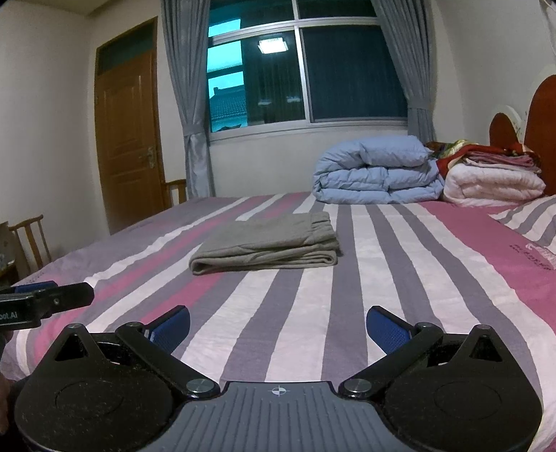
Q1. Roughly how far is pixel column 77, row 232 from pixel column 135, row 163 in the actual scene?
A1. 32.9in

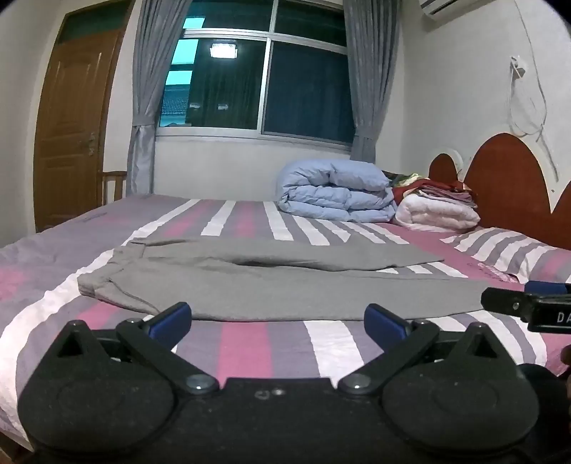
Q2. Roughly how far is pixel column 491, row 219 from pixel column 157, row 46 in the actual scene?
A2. 93.7in

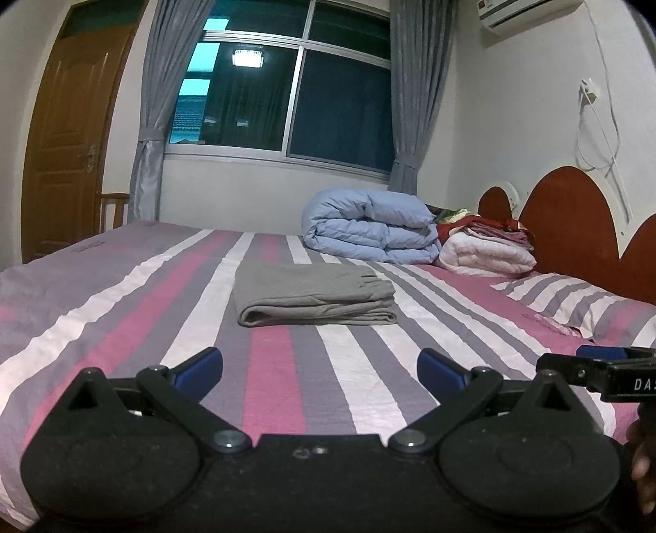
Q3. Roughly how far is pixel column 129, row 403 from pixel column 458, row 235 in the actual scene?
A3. 48.3in

